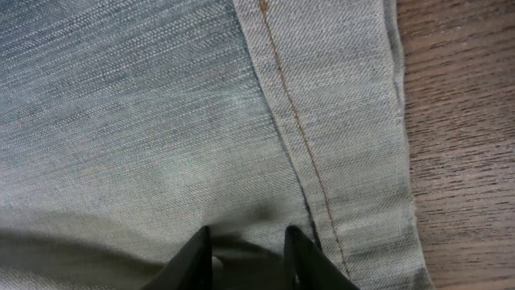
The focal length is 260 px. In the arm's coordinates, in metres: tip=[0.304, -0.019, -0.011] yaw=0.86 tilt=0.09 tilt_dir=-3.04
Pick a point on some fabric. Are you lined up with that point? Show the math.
Fabric: at (203, 112)
Going straight down, the gripper lands at: (254, 240)
Gap right in the picture ≈ -0.016 m
Gap up in the picture ≈ 0.047 m
Picture right, in the arm's axes = (cos(yaw), sin(yaw)) = (cos(0.86), sin(0.86)) = (0.652, 0.758)
Picture up, in the arm's axes = (-sin(yaw), cos(yaw)) = (-0.758, 0.652)
Move = gap right × picture right + gap up × picture up = -0.016 × (0.652, 0.758) + 0.047 × (-0.758, 0.652) = (-0.046, 0.019) m
Goal = tip + move = (0.304, -0.019) + (-0.046, 0.019) = (0.258, 0.000) m
Length of the move = √((-0.046)² + 0.019²) = 0.050 m
Lined up (within 0.02 m)? 0.050 ≥ 0.02, so no
